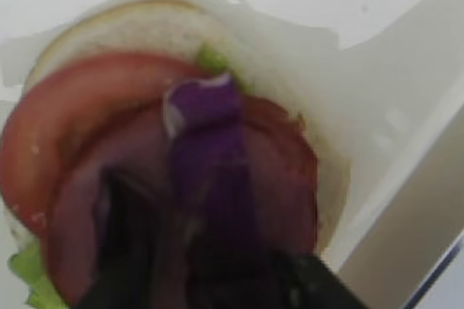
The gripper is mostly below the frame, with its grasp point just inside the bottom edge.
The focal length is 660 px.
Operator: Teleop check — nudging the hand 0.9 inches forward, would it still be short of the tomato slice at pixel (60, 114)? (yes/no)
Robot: Yes.
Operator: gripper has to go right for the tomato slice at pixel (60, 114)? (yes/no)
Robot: No.
